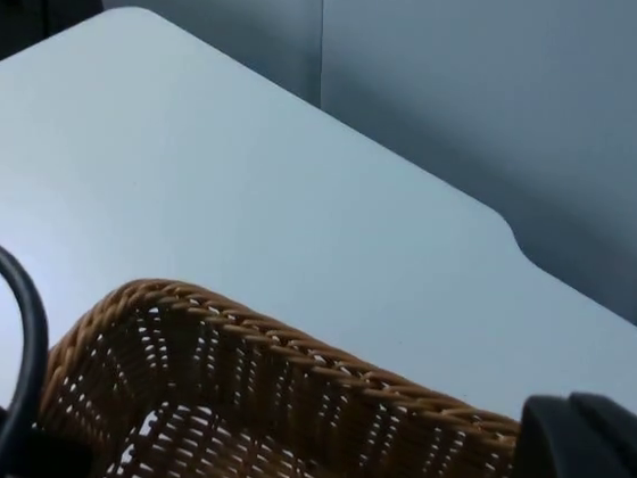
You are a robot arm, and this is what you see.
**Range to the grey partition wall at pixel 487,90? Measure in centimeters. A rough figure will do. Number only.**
56

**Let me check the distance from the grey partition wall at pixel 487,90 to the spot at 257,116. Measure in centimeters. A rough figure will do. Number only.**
21

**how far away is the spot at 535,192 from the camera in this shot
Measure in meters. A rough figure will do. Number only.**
0.58

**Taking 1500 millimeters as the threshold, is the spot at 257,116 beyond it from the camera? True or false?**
False

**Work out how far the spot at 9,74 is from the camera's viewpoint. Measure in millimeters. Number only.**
665

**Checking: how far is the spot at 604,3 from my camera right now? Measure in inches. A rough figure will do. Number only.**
18

